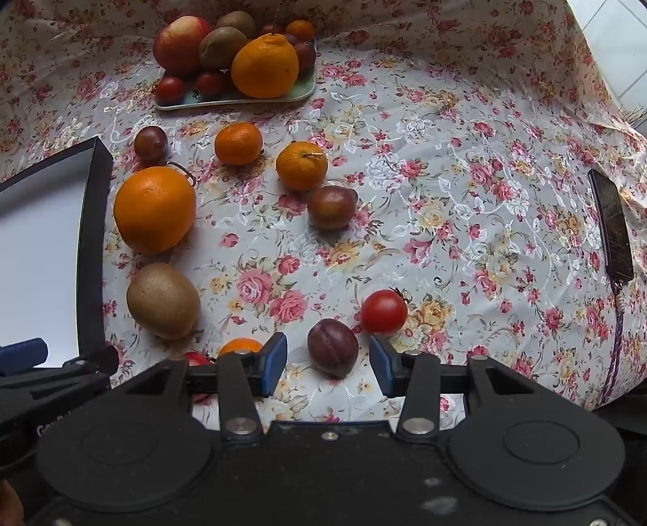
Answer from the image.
As seen in the photo, which lies farther from the camera: the large orange or the tablecloth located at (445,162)? tablecloth
What distance separates the loaded tray from the camera, in inches? Just the number. 10
Across, is the plum bigger than 2.2 inches? Reply YES or NO. NO
Which of the cherry tomato or the kiwi is the shorter distance from the camera? kiwi
